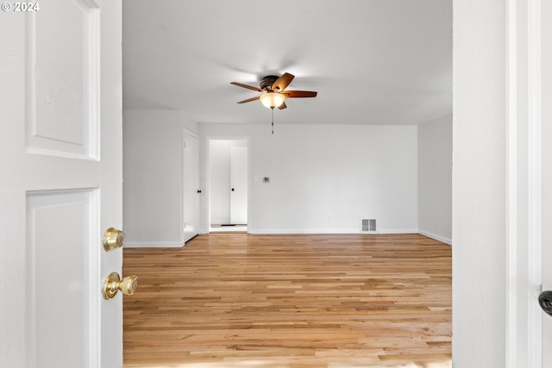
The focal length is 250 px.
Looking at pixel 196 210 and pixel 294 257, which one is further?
pixel 196 210

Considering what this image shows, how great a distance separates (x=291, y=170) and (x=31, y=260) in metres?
5.05

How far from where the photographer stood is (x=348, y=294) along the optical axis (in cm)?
246

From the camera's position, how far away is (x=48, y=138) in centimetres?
44

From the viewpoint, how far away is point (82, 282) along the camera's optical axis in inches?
21.3

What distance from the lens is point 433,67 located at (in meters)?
2.68

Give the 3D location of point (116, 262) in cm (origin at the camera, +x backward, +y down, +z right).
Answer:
(-67, 21, -42)

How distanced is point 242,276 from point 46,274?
271cm

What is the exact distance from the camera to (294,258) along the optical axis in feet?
12.0

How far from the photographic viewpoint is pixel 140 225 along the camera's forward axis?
4.34 m

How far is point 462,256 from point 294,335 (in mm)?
1410

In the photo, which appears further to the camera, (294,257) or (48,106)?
(294,257)

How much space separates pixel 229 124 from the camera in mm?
5242

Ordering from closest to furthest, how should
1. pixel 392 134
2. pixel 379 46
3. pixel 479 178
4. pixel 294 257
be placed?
pixel 479 178 < pixel 379 46 < pixel 294 257 < pixel 392 134

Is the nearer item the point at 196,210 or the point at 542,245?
the point at 542,245

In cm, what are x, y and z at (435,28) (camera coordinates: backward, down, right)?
(-199, -122, 125)

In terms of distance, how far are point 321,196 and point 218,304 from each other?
359 cm

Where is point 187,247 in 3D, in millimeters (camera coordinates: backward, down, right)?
(-4266, 1073, -1486)

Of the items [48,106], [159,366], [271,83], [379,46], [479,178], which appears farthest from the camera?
[271,83]

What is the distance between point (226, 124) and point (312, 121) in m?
1.77

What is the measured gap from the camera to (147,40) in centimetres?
217

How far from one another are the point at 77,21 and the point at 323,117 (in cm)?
455

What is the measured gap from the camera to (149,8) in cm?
177
